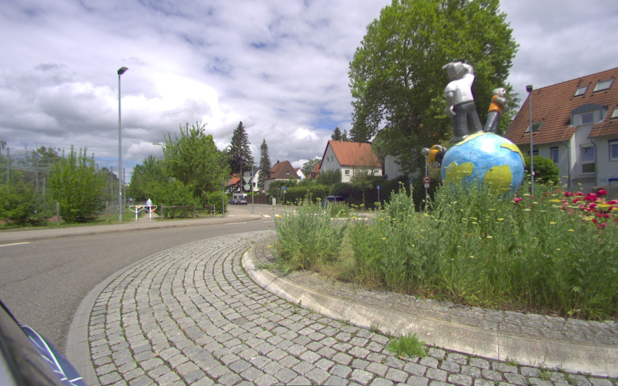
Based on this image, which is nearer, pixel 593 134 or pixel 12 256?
pixel 12 256

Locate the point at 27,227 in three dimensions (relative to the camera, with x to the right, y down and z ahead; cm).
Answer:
(-1253, 155, 1456)

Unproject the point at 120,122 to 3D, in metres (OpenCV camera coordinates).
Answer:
(-10.13, -3.73, 17.71)

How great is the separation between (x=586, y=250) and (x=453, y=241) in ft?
4.63

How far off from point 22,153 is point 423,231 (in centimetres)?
2910

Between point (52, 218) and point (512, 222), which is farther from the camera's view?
point (52, 218)

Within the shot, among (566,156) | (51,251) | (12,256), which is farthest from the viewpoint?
(566,156)

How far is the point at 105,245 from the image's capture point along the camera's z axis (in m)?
10.5

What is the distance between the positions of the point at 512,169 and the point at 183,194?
1890cm

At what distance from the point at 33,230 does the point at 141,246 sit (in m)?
7.47

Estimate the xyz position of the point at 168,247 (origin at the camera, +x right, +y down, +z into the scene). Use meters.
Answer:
(-3.96, 1.59, 9.38)

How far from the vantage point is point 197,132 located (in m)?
23.8

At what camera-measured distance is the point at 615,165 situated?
891 inches

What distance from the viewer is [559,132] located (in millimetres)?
25882

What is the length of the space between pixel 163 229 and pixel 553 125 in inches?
1213

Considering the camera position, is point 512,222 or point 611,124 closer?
point 512,222

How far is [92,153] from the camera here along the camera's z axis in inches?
656

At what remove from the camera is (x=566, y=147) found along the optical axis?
25195 mm

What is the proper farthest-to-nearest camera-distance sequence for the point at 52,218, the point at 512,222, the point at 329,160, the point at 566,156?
the point at 329,160, the point at 566,156, the point at 52,218, the point at 512,222

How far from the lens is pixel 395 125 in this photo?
41105 millimetres

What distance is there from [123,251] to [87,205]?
37.7ft

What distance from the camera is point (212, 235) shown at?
13.2 meters

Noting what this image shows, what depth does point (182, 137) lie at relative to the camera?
2331 cm
